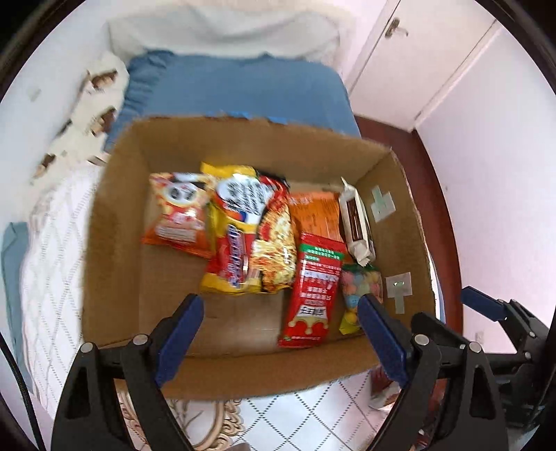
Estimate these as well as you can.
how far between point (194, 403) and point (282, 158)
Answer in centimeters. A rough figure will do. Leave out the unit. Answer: 34
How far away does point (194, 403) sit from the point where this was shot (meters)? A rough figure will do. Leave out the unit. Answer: 0.20
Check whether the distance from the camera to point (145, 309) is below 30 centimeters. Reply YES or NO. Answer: YES.
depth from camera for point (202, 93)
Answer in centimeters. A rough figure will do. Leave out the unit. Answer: 78
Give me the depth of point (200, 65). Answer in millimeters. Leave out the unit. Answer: 826
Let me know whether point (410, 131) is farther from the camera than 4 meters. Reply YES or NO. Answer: NO.
